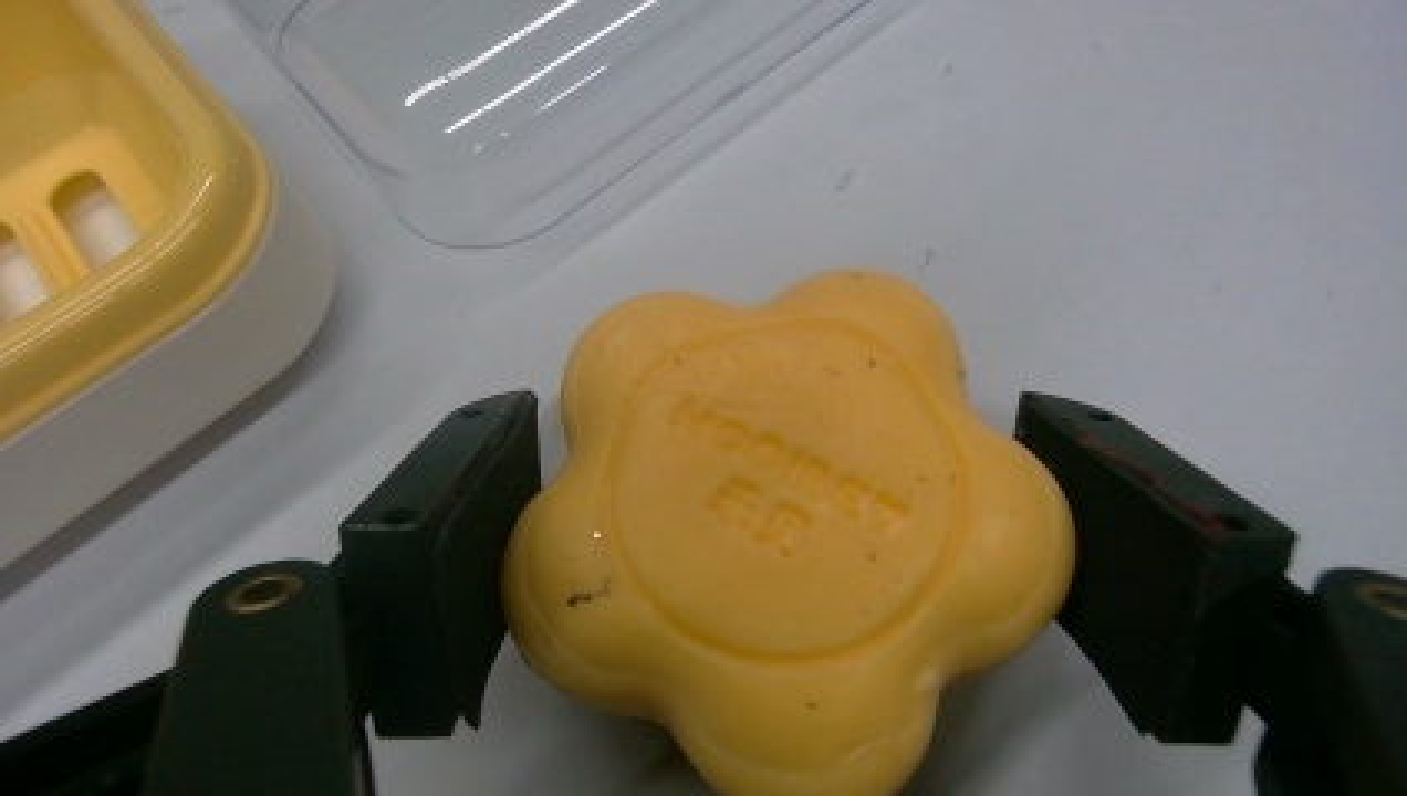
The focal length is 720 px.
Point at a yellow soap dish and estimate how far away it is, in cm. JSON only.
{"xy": [164, 257], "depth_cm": 9.3}
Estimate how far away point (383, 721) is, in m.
0.068
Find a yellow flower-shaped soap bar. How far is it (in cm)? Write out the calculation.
Location: (794, 542)
Edge pixels: (566, 377), (998, 656)
Apparent size = sqrt((998 - 566)**2 + (656 - 377)**2) = 514 px
True size ~ 5.0 cm
Distance = focal length * true size / apparent size = 720 * 5.0 / 514 = 7.0 cm
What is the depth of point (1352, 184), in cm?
12.7
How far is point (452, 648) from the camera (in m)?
0.067
